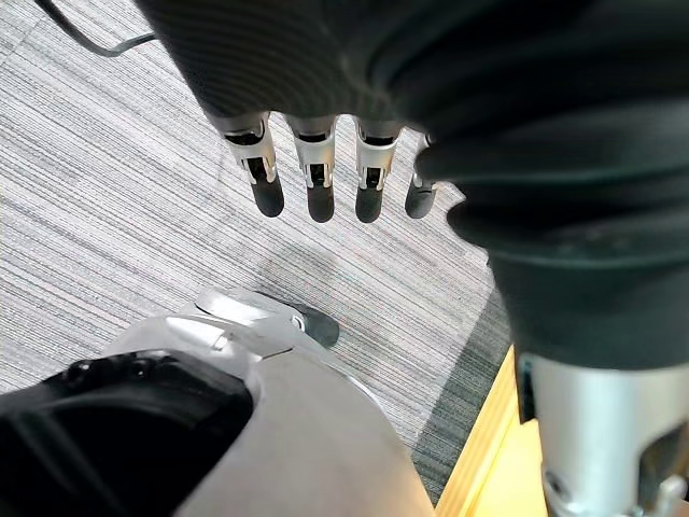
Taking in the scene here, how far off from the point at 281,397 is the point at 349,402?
47 mm

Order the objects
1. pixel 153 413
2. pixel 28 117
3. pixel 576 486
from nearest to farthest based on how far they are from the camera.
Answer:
pixel 576 486 → pixel 153 413 → pixel 28 117

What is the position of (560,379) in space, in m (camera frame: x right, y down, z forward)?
(0.039, 0.021, 0.062)

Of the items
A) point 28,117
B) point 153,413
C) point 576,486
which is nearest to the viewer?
point 576,486

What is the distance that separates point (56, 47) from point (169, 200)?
283mm

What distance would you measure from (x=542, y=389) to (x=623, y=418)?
0.043 feet

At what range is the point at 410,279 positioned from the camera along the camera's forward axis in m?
0.630

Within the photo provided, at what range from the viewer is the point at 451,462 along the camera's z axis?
633 millimetres

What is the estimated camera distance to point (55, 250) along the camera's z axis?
0.478m

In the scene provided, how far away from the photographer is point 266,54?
7.1cm

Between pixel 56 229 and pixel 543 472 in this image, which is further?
pixel 56 229

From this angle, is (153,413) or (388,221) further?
(388,221)

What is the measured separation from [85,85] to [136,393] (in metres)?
0.622

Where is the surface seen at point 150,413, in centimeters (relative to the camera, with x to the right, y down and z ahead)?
(-5.7, 4.0, 9.1)

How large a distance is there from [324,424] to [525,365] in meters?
0.076

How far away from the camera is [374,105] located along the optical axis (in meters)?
0.086

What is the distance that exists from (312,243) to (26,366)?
0.455 metres

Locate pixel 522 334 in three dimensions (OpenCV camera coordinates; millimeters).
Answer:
(34, 13, 66)

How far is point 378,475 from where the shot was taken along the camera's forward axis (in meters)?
0.108

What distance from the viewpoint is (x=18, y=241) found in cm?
46.6

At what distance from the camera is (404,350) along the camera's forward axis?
618 mm

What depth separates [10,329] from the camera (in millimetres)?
458

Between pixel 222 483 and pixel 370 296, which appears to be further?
pixel 370 296
